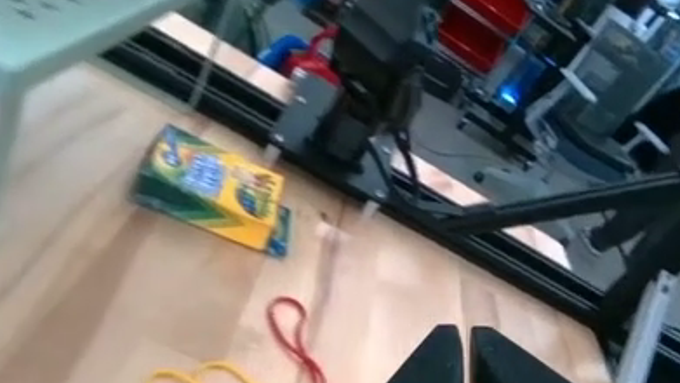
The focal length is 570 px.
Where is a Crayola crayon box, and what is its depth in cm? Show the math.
Location: (199, 183)
Endpoints: (143, 159), (290, 222)
Size in pixels = √((290 - 143)² + (222 - 159)²) = 160 px
Actual size ≈ 12.3 cm
Depth = focal length · actual size / size in pixels = 570 · 12.3 / 160 = 43.8 cm
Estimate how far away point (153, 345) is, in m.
0.314
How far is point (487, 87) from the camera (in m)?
3.668
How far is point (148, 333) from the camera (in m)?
0.318
